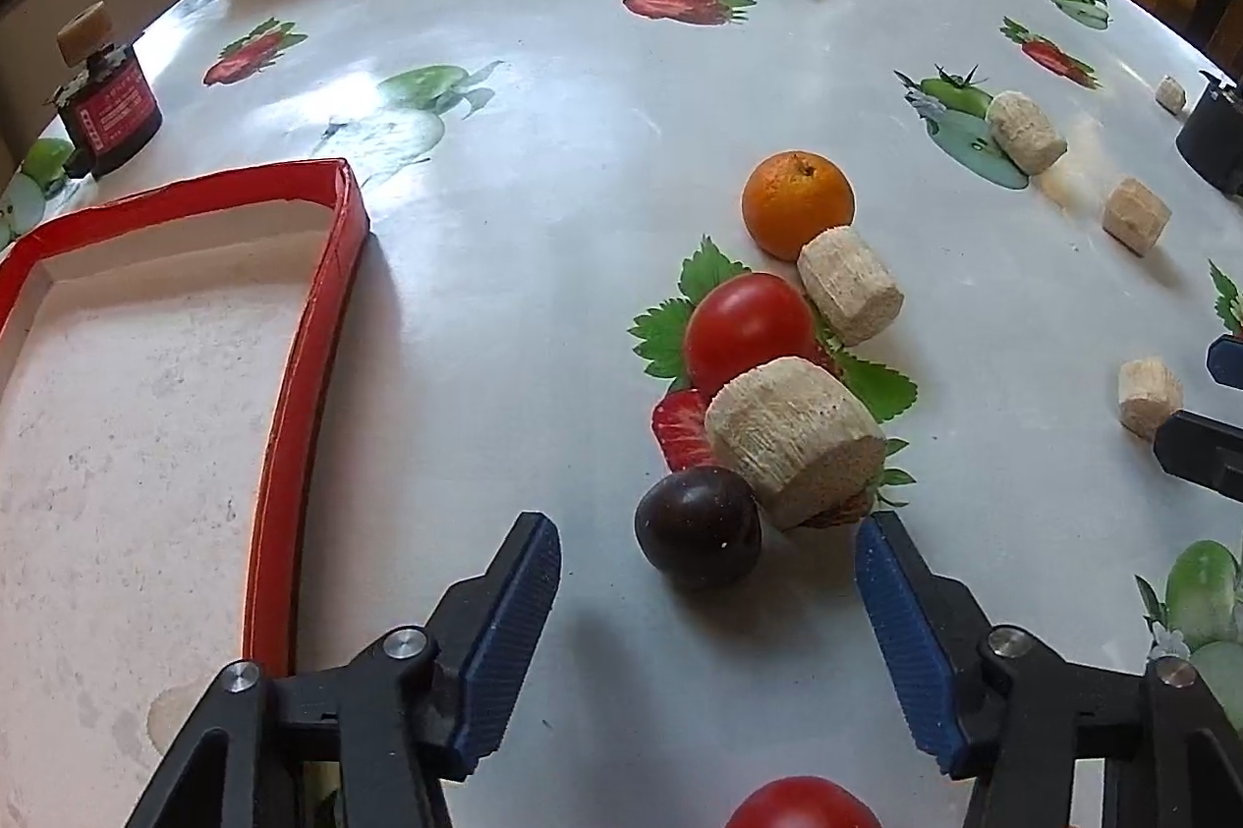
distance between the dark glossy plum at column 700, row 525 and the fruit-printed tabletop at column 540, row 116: 18.2 centimetres
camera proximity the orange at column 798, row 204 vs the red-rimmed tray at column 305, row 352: The red-rimmed tray
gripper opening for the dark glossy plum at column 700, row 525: 2.6 centimetres
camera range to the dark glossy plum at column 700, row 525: 11.8 centimetres
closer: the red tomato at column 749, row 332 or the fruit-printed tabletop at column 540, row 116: The red tomato
